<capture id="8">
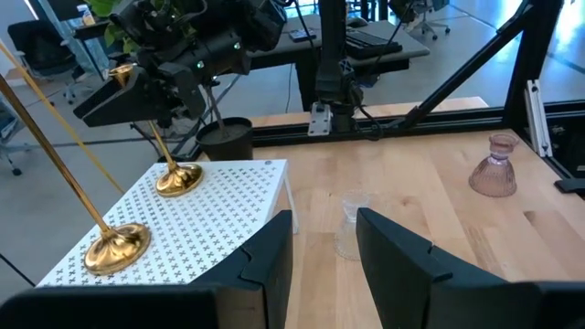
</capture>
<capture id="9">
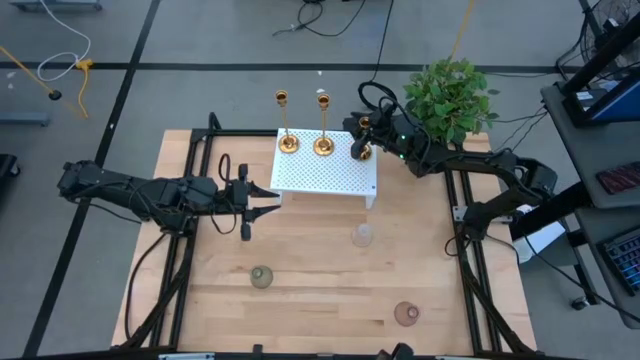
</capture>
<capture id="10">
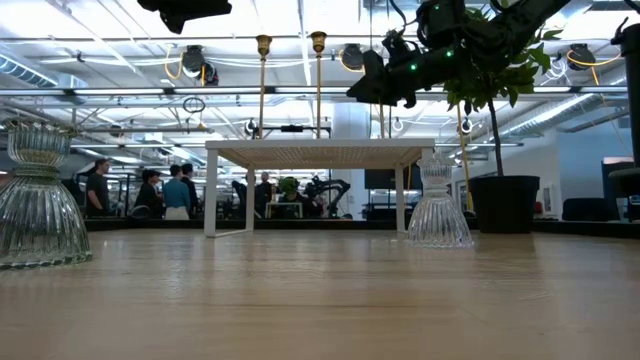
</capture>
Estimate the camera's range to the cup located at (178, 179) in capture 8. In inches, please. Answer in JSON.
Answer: {"answer_in": 15.4}
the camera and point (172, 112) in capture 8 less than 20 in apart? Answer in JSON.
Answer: {"answer": true}
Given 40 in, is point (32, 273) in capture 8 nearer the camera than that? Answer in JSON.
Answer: {"answer": false}
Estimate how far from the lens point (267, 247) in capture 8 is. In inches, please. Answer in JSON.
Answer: {"answer_in": 2.9}
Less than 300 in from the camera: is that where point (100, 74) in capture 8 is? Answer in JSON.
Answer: {"answer": true}
